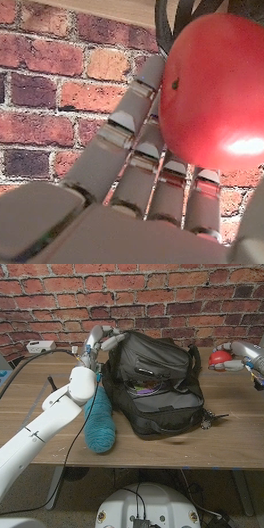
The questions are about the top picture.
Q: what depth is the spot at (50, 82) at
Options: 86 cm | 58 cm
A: 58 cm
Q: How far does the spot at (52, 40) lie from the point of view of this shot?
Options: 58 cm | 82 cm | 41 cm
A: 58 cm
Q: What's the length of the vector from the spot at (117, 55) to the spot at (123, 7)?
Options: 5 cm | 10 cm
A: 10 cm
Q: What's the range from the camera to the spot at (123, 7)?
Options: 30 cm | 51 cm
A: 51 cm
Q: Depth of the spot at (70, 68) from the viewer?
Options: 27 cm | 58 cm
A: 58 cm
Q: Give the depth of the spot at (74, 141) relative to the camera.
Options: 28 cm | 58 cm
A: 58 cm
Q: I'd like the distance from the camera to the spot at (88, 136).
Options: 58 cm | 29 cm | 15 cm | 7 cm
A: 58 cm
